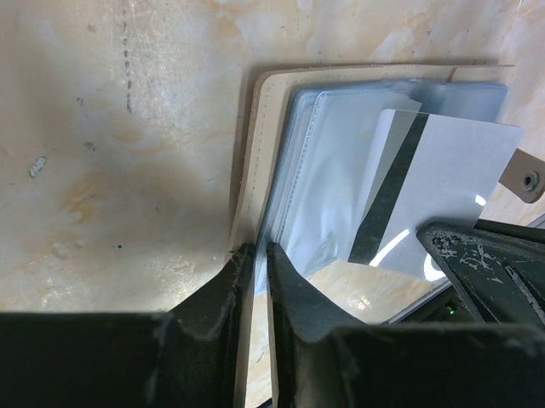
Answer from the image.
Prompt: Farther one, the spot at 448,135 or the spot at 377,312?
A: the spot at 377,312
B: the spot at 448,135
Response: A

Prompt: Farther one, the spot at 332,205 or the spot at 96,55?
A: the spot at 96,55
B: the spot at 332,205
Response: B

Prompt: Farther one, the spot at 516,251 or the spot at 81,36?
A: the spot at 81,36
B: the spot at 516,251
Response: B

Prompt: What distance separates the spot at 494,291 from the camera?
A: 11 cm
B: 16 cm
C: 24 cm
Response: B

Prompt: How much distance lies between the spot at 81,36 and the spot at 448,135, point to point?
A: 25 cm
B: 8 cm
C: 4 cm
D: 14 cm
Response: D

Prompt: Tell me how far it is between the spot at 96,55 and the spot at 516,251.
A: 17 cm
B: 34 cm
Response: A

